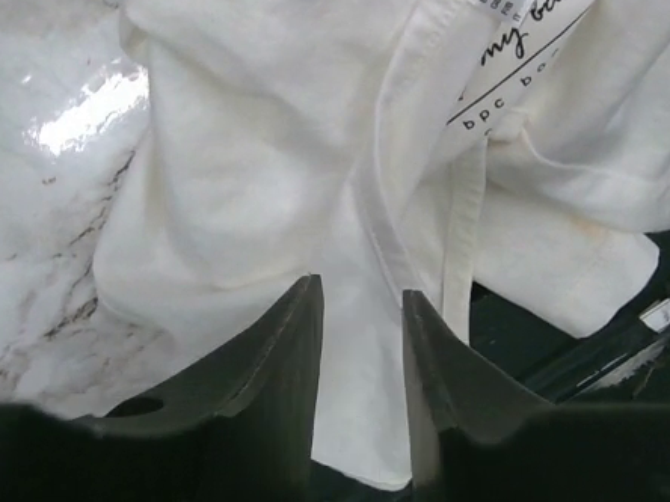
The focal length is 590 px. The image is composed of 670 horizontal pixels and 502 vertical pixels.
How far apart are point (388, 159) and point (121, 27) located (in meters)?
0.096

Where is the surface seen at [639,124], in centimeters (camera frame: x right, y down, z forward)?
(10.0, -4.2, 18.5)

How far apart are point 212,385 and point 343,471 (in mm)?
145

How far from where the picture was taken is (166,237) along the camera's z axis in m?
0.213

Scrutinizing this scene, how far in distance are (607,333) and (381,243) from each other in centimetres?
12.9

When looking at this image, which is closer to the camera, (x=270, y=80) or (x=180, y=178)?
(x=270, y=80)

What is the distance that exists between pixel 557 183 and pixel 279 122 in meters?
0.089

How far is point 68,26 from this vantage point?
202 mm

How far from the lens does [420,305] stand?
130mm

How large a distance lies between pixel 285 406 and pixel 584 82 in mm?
122

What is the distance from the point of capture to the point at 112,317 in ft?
0.740

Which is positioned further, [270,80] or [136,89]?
[136,89]

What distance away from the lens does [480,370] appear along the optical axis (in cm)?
9.2

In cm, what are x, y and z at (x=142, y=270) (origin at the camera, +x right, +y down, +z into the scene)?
(-6.6, 0.7, 20.9)

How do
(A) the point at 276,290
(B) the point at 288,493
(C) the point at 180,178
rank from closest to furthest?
(B) the point at 288,493 → (C) the point at 180,178 → (A) the point at 276,290

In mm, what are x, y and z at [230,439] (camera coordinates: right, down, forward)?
(-12, 22, 70)

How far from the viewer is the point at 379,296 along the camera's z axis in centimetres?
18.7

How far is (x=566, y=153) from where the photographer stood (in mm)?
172

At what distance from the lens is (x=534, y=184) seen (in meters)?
0.184

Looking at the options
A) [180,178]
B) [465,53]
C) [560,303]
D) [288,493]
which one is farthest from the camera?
[560,303]

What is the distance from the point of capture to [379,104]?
0.157 meters

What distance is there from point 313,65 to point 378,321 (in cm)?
8.3

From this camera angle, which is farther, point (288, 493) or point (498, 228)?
point (498, 228)
